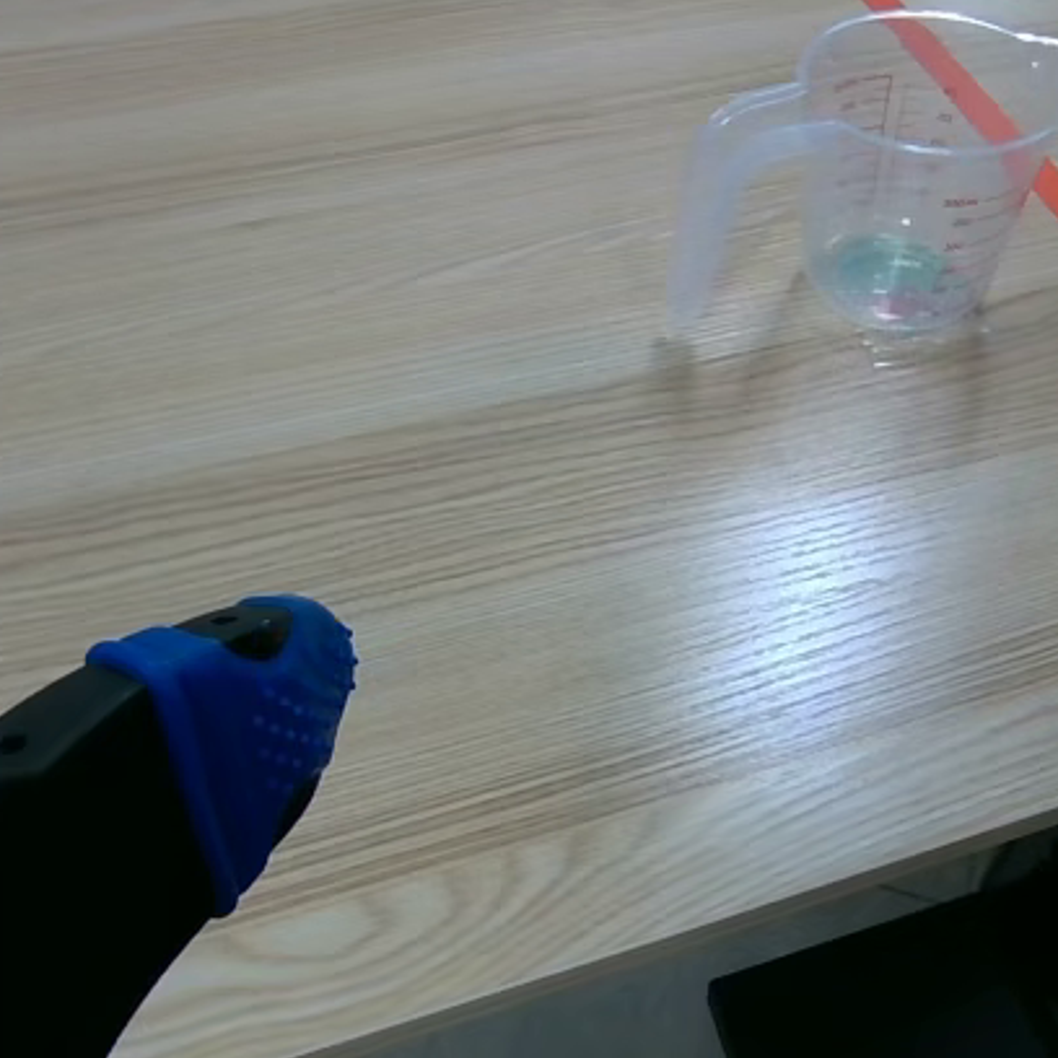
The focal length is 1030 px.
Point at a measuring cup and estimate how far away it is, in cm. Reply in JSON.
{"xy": [916, 185], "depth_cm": 33.0}
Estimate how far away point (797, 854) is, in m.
0.277
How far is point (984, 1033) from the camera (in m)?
0.459
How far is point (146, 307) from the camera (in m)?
0.397
